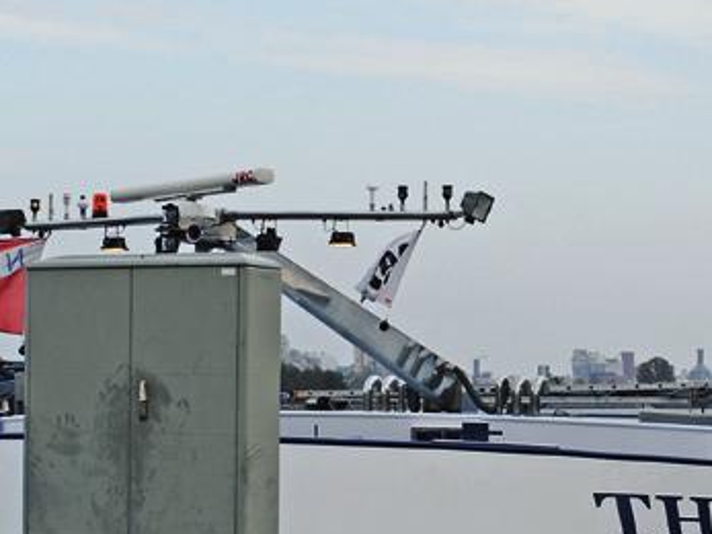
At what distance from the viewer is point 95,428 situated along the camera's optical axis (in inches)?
376

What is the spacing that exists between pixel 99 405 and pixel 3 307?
10.2 metres

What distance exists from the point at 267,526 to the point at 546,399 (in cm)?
3304

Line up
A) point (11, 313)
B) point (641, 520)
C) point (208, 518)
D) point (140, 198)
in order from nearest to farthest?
point (208, 518)
point (140, 198)
point (641, 520)
point (11, 313)

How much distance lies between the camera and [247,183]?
13.4m

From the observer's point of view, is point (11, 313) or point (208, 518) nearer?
point (208, 518)

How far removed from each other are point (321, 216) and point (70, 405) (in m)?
9.43

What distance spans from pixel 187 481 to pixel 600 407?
29.3 meters

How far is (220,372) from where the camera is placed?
30.6 ft

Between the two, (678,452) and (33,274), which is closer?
(33,274)

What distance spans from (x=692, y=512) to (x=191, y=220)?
4.79 m

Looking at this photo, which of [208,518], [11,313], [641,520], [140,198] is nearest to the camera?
[208,518]

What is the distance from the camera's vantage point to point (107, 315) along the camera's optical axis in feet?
31.6

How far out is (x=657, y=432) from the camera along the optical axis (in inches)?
713

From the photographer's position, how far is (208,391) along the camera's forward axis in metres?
9.32

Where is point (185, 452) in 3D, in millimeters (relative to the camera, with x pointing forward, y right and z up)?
(9324, -776, -849)

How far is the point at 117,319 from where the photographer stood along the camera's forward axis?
9601 mm

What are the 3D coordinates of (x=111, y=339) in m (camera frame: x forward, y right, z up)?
(9.59, -1.14, -0.34)

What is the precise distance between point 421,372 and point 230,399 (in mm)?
10760

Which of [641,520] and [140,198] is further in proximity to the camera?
[641,520]

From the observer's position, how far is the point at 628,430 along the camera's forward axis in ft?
58.8

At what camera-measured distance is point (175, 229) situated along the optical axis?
14898 millimetres

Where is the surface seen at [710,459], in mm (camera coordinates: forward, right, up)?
(17684, 3125, -1690)
